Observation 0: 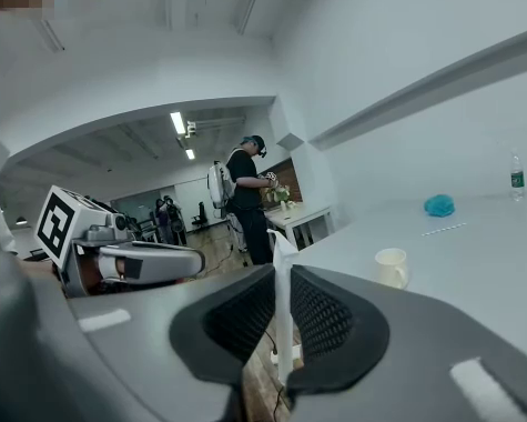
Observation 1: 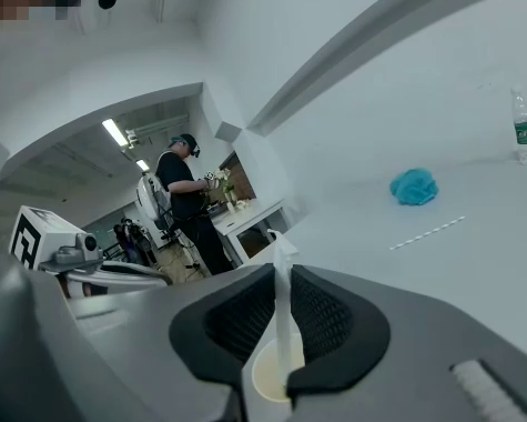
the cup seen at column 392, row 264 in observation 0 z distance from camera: 0.33 meters
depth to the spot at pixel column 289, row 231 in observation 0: 1.44 meters
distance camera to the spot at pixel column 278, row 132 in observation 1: 1.33 meters
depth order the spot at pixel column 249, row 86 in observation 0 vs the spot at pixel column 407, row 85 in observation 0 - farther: the spot at pixel column 249, row 86 in observation 0
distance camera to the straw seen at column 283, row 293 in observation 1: 0.11 meters
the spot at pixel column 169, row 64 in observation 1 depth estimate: 1.17 meters
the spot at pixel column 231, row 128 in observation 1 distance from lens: 1.48 meters
